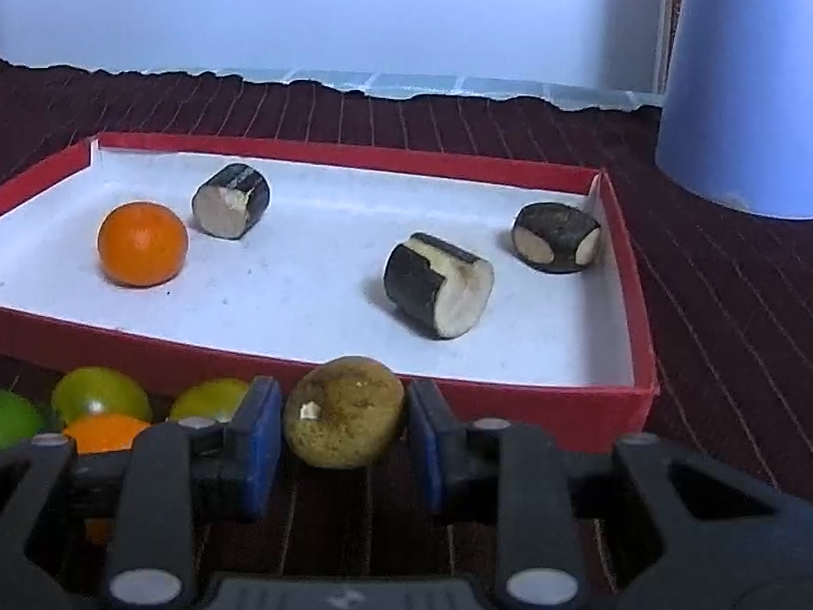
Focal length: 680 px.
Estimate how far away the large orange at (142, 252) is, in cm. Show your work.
True span ≈ 4.0 cm
Edges: (142, 201), (142, 287)
Span in pixels = 287 - 201 = 86 px
Distance = focal length · true span / span in pixels = 680 · 4.0 / 86 = 31.6 cm
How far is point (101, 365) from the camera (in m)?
0.24
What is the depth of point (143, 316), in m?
0.29
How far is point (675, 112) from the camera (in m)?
0.44
